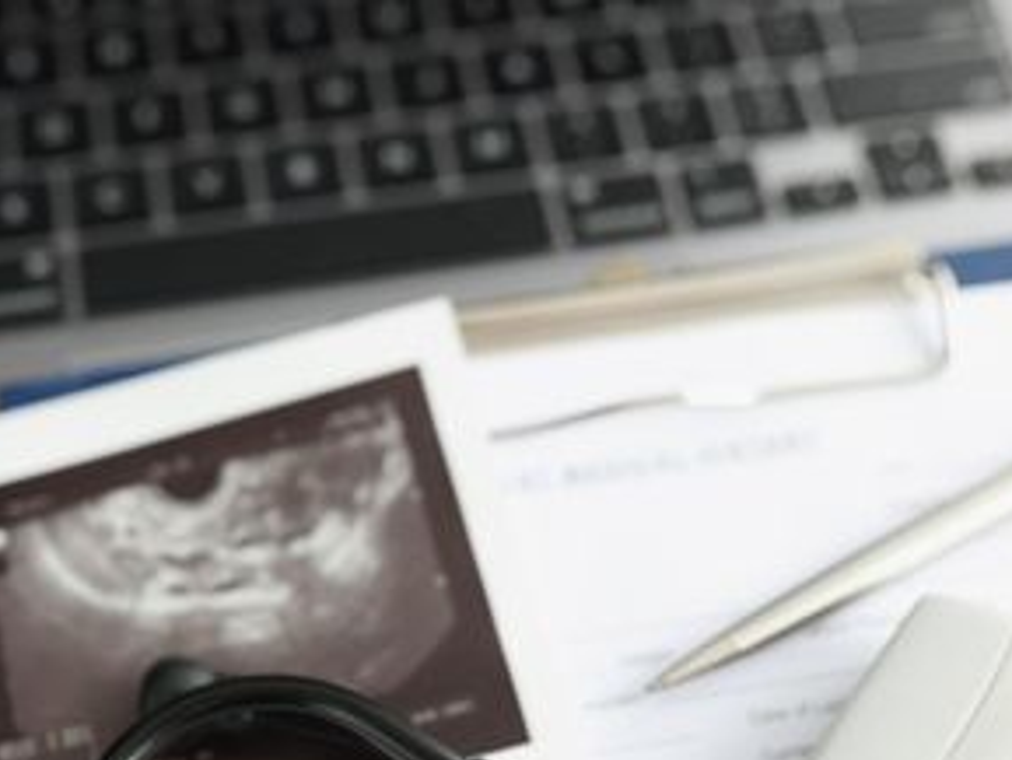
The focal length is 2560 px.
Let me check the distance from the keyboard key located at x=313, y=250 to the ultrasound scan printout located at x=215, y=597. Answer in m.
Answer: 0.074 metres.
Let me check the distance from the silver pen located at x=1006, y=499 to the surface at x=218, y=211. Answer in m.
Answer: 0.161 metres.
Let me check the distance from the surface at x=796, y=607 to the surface at x=758, y=425. Answer in m.
Answer: 0.042 metres.
Find out if the silver pen is farther than 0.3 metres from the camera
Yes or no?
Answer: Yes.
What depth would a depth sensor at the camera report for the keyboard key located at x=313, y=250 (m)?
Answer: 0.499 metres.
Depth to the surface at x=796, y=607, please. Answer in m.
Answer: 0.464 metres.
Guess how far the ultrasound scan printout located at x=215, y=597 is from the lens. Answer in m.
Answer: 0.473 metres.
